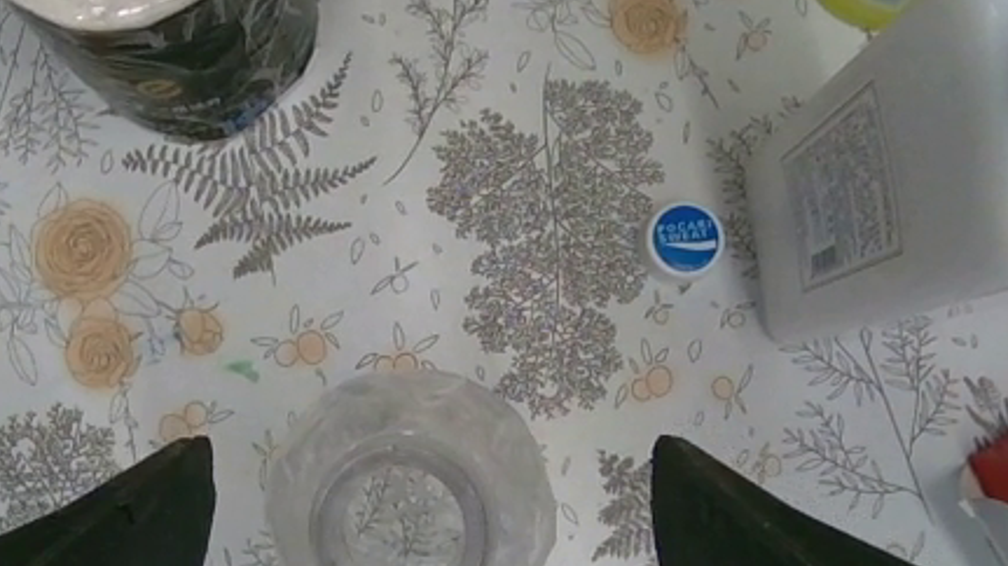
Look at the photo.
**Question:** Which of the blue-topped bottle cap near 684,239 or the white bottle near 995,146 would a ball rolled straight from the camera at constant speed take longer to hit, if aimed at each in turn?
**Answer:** The blue-topped bottle cap.

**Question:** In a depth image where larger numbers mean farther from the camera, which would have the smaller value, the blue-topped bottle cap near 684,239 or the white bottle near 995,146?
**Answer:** The white bottle.

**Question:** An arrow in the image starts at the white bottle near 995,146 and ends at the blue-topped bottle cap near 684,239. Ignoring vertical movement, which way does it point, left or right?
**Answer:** Left.

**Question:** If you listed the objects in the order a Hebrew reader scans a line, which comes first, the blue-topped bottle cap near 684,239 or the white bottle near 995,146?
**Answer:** The white bottle.

